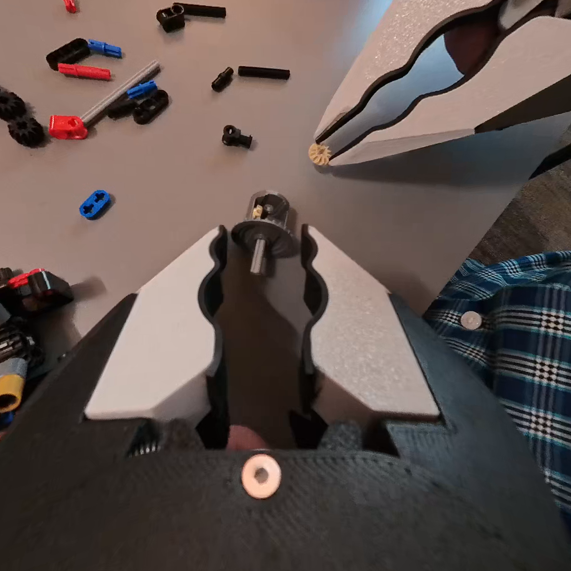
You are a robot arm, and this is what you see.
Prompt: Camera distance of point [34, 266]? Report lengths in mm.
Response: 125 mm

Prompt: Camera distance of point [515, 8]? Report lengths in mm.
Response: 126 mm

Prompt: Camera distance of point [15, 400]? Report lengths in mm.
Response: 91 mm

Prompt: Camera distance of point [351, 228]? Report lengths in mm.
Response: 172 mm

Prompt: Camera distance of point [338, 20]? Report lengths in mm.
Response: 200 mm

